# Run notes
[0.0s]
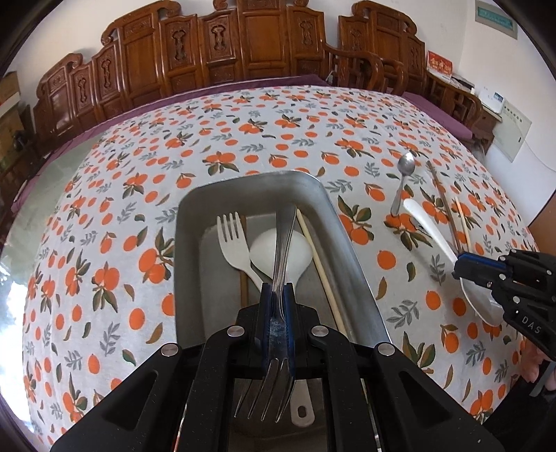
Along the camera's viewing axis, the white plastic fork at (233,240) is 18.5 centimetres out.
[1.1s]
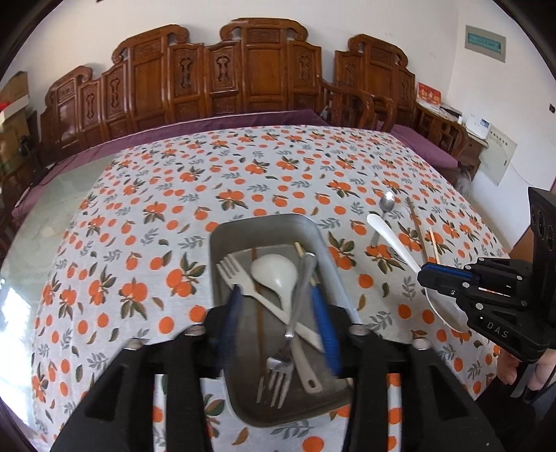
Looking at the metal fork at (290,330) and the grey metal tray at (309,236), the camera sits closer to the metal fork.
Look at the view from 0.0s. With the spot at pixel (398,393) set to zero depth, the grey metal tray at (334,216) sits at 11.8 centimetres.
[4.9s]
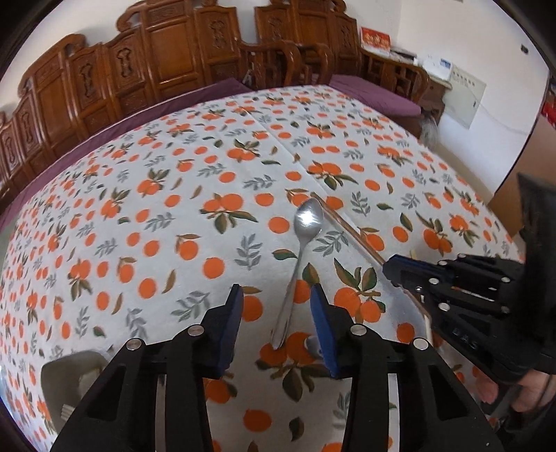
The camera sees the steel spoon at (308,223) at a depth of 19.4 centimetres.
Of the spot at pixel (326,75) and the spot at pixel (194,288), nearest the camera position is the spot at pixel (194,288).
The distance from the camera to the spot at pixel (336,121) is 35.5 centimetres.
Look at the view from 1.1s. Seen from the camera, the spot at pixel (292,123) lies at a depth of 97.6 centimetres.
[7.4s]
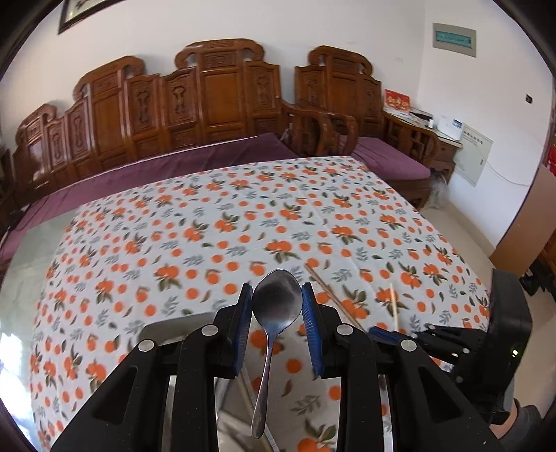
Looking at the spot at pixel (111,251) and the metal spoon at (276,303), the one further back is the spot at pixel (111,251).
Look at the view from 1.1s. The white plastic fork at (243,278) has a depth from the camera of 22.9 centimetres.
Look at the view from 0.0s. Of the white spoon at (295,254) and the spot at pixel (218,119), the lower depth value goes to the white spoon at (295,254).
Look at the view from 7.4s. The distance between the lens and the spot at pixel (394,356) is 6.1 centimetres.
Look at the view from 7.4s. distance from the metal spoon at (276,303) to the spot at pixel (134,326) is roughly 27.4 centimetres
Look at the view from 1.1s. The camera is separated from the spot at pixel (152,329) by 19.7 centimetres.
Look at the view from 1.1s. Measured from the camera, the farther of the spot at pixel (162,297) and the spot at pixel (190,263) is the spot at pixel (190,263).
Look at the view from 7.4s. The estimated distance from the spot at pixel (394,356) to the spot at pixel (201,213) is 45.6 centimetres.
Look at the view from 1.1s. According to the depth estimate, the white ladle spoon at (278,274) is 23.3 centimetres from the camera.
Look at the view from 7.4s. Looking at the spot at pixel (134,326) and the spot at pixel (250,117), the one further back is the spot at pixel (250,117).
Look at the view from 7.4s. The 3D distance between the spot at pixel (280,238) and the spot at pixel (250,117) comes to 100.0 centimetres.
